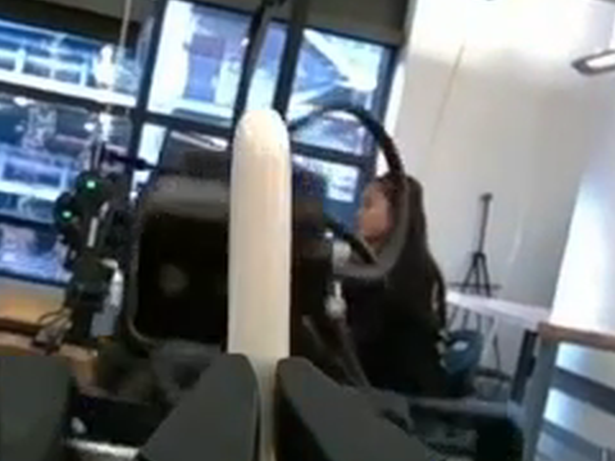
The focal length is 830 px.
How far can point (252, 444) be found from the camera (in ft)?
0.261

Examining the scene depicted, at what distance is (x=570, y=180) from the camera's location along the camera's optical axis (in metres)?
4.835

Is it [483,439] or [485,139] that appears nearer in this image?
[483,439]

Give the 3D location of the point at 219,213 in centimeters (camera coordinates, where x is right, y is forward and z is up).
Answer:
(-2.6, 23.6, 0.5)

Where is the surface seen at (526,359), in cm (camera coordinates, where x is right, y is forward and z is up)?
(99.7, 402.3, -60.5)

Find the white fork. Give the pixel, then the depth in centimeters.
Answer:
(260,270), 10.7 centimeters

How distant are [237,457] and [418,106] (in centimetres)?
483.7

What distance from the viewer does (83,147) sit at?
14.925ft

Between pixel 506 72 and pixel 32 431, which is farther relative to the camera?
pixel 506 72

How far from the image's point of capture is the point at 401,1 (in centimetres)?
502.9

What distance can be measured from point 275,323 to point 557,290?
15.466 feet

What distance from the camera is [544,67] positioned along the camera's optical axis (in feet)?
15.874

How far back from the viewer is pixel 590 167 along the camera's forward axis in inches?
184.01

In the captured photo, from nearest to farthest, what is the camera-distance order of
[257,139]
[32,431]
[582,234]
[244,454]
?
[244,454] < [257,139] < [32,431] < [582,234]

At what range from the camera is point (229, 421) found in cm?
8.4

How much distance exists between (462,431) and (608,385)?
155.10 inches

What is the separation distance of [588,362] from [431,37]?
1982 millimetres

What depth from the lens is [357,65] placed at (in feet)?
16.289
